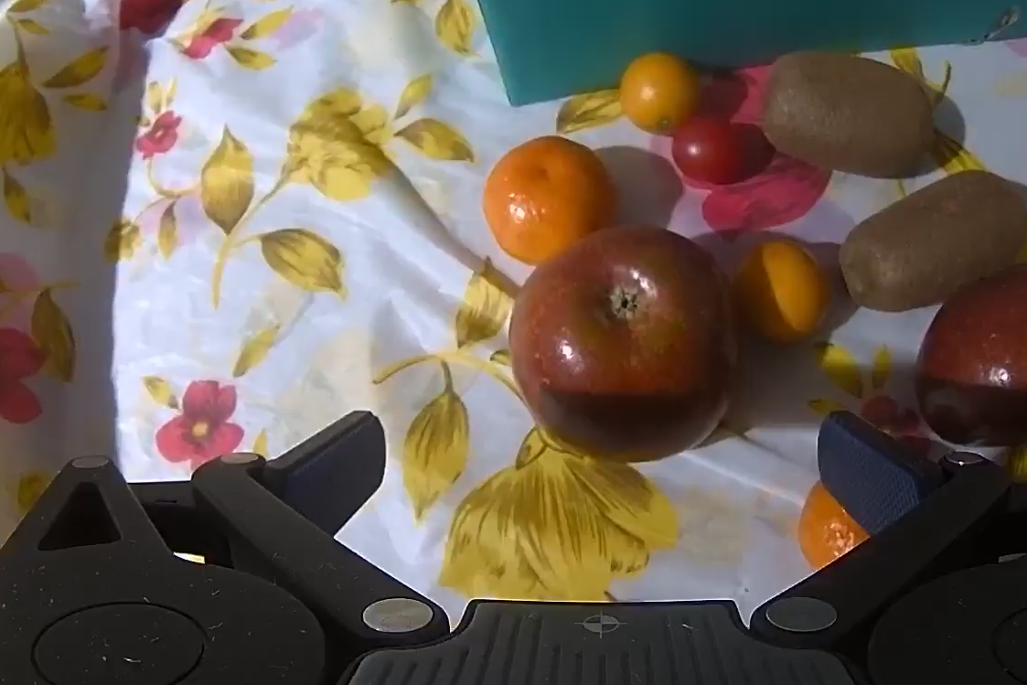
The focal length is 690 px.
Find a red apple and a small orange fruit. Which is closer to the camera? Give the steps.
Red apple: pixel (624, 343), depth ~ 17.7 cm
Small orange fruit: pixel (548, 190), depth ~ 22.0 cm
Comparison: 17.7 < 22.0
Closer: red apple
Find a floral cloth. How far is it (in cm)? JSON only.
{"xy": [182, 144], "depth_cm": 29.0}
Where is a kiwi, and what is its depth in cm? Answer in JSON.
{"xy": [964, 228], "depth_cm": 19.8}
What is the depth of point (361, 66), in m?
0.295
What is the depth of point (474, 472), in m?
0.216
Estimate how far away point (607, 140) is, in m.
0.267
